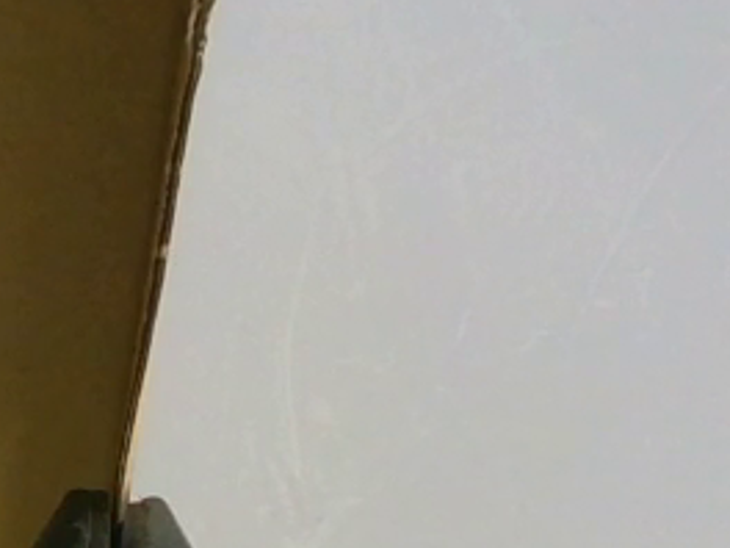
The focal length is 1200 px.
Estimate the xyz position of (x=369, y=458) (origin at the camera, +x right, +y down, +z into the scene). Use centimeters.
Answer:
(0.0, 9.5, 62.6)

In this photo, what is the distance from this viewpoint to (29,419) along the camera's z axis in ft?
0.525

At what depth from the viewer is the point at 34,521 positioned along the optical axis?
0.525 ft

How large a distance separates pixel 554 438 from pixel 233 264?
0.186 m

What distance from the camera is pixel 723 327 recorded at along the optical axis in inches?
25.31

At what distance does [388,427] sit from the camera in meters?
0.628

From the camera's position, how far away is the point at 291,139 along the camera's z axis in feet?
2.112

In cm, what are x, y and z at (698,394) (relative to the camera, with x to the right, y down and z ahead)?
(16.1, 6.2, 63.8)

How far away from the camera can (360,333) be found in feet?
2.078

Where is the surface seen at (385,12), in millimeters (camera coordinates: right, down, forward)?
(7, -136, 655)

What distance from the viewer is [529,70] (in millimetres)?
655

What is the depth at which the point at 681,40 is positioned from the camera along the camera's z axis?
66.0cm

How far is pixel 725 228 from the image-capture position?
64.9cm
